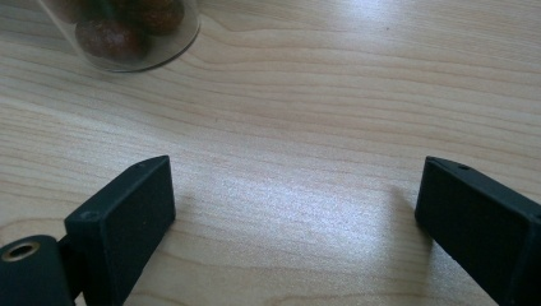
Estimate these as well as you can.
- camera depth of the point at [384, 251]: 9.0 cm.
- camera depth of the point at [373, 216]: 9.6 cm.
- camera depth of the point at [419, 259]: 8.6 cm.
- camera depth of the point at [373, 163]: 10.6 cm.
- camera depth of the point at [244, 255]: 9.1 cm.
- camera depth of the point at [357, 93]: 12.0 cm.
